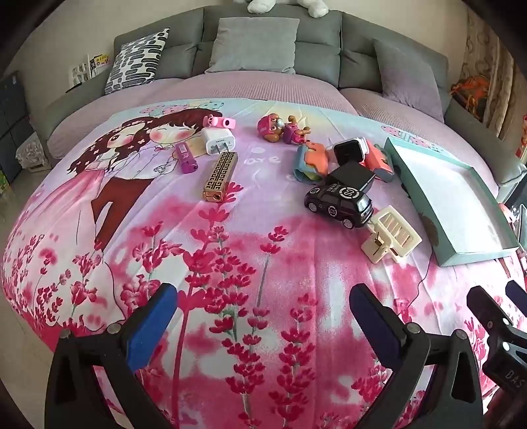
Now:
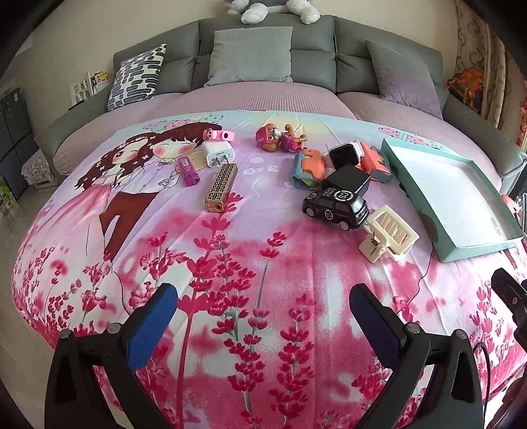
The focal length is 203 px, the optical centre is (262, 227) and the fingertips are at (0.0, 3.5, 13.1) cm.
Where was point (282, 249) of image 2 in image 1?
[283, 245]
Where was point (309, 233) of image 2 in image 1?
[312, 229]
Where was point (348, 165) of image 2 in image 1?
[352, 162]
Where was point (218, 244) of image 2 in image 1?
[217, 237]
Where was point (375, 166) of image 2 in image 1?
[379, 164]
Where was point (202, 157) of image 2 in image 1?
[201, 144]
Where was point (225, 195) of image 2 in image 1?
[225, 184]
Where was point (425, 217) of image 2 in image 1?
[426, 220]
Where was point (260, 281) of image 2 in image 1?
[260, 278]
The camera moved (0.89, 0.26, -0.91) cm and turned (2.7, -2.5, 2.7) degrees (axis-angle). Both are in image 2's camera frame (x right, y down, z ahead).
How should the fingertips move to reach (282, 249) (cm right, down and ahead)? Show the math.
Same point in image 1: (283, 245)
Lens distortion: small
With the camera's turn undone = (283, 245) rotated by (-2.7, 2.5, -2.7) degrees = (293, 254)
Parallax in x = 293 − 282 = 11 px
Pixels from centre = 293 − 262 = 31 px
Depth = (focal length × move right − pixels from centre × move ahead) ÷ parallax = (203 × 0.89 − 31 × (-0.91)) ÷ 11 = (180.67 − (-28.21)) ÷ 11 = 208.88 ÷ 11 = 19.0 cm
Right of the camera = (x − centre x) × depth ÷ focal length = (282 − 262) × 19.0 ÷ 203 = 1.9 cm
Down from the camera = (y − centre y) × depth ÷ focal length = (249 − 227) × 19.0 ÷ 203 = 2.1 cm
Offset = (right, down, depth) − fingertips = (1.9, 2.1, 19.0) − (0.0, 3.5, 13.1) = (1.9, -1.4, 5.9) cm
Between the fingers? no
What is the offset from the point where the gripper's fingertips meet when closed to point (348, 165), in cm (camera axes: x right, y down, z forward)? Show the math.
Same point in image 1: (352, 162)
Lens distortion: too large to triangulate
Estimated depth ≈ 22.4 cm
Right of the camera ≈ 10.5 cm
Down from the camera ≈ -7.5 cm
Offset = (right, down, depth) − fingertips = (10.5, -7.5, 22.4) − (0.0, 3.5, 13.1) = (10.5, -11.0, 9.3) cm
Between the fingers? no
